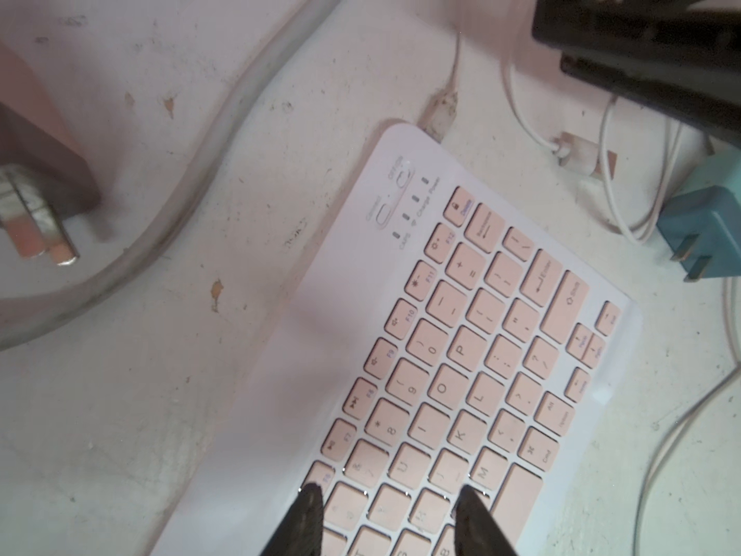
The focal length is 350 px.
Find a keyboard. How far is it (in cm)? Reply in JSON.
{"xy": [436, 374], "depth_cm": 14.6}
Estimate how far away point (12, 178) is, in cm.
8.3
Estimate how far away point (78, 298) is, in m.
0.113
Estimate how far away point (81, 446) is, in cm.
11.6
